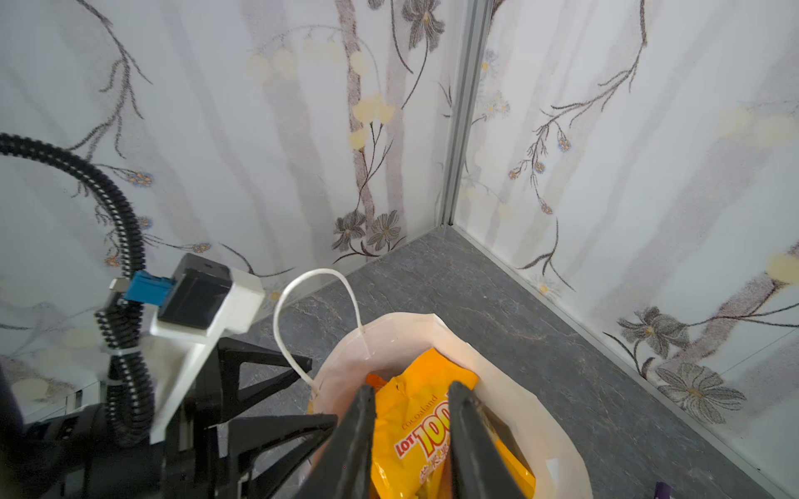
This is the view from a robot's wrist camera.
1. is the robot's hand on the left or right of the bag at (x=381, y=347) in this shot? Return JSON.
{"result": "right"}
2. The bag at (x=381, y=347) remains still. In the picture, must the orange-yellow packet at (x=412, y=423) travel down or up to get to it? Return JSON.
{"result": "up"}
